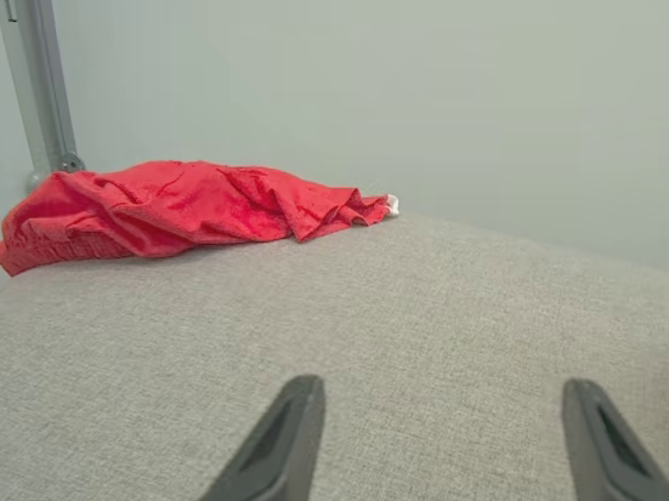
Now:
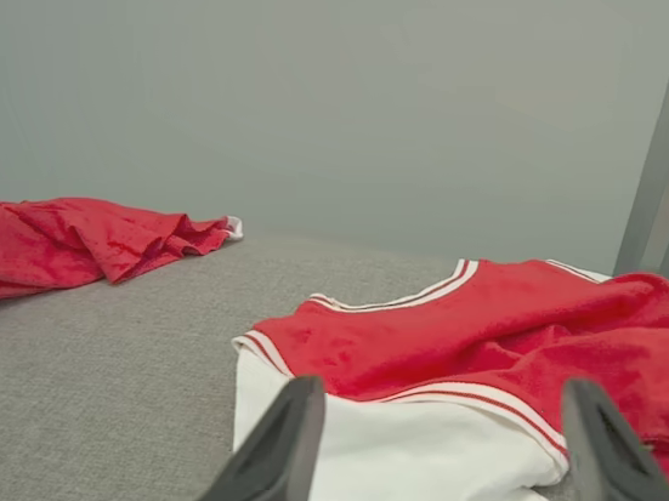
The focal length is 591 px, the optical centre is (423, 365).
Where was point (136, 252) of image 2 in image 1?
[317, 217]
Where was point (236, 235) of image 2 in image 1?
[393, 212]
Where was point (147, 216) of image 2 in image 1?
[322, 188]
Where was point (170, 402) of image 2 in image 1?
[360, 339]
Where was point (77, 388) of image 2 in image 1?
[283, 320]
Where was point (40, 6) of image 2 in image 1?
out of view
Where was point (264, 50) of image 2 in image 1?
[417, 48]
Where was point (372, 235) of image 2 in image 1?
[494, 228]
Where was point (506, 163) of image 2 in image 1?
[635, 168]
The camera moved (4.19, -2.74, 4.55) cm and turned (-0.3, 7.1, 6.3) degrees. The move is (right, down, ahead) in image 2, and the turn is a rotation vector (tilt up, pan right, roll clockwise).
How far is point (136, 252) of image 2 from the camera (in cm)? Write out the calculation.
In image 1: (317, 217)
Lens distortion: small
With the camera's turn undone = (317, 217) rotated by (0.3, -7.1, -6.3) degrees = (223, 226)
Parallax in x = 223 - 136 = 87 px
Pixels from centre = 223 - 423 = -200 px
Depth = (focal length · move right - pixels from centre · move ahead) / parallax = (591 · 4.19 - (-200) · 4.55) / 87 = (2476.29 - (-910)) / 87 = 3386.29 / 87 = 38.9 cm
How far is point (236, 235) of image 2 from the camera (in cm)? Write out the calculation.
In image 1: (393, 212)
Lens distortion: small
With the camera's turn undone = (393, 212) rotated by (0.3, -7.1, -6.3) degrees = (302, 215)
Parallax in x = 302 - 236 = 66 px
Pixels from centre = 302 - 423 = -121 px
Depth = (focal length · move right - pixels from centre · move ahead) / parallax = (591 · 4.19 - (-121) · 4.55) / 66 = (2476.29 - (-550.55)) / 66 = 3026.84 / 66 = 45.9 cm
